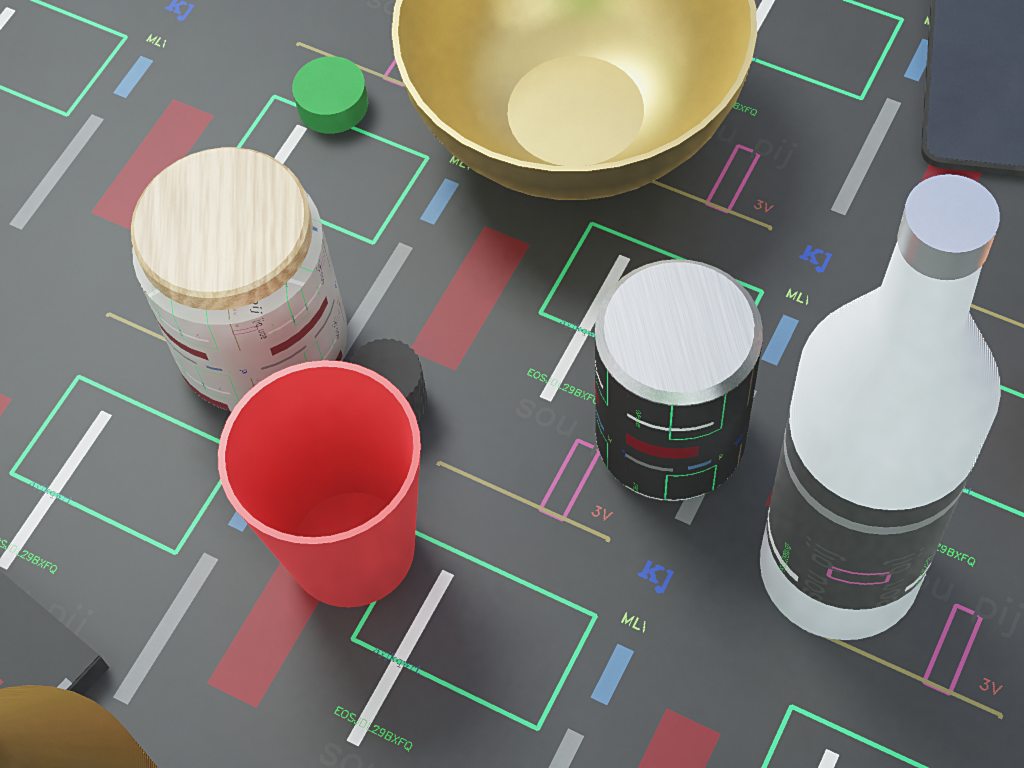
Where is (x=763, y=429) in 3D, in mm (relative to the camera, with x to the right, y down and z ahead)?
(125, 23, 861)

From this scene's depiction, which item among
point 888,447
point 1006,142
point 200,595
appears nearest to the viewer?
point 888,447

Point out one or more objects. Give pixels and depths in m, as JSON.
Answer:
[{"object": "cup", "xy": [327, 477], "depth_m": 0.836}, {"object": "can", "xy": [675, 378], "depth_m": 0.752}]

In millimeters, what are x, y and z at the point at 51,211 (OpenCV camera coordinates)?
(-250, -94, 942)

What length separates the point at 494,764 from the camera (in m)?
0.79

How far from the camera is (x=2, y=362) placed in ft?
2.95

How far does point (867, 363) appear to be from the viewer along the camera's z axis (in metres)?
0.62

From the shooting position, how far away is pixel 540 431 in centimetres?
86.6

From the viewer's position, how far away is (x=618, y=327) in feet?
2.51

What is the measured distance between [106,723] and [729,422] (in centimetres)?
33.3

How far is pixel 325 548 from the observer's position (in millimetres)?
732

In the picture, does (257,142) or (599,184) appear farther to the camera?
(257,142)

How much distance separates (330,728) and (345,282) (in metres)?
0.24

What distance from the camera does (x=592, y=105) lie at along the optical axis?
3.128ft

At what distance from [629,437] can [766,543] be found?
0.261ft

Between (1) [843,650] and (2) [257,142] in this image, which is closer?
(1) [843,650]

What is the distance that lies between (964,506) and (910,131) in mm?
221

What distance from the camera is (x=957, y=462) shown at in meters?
0.65
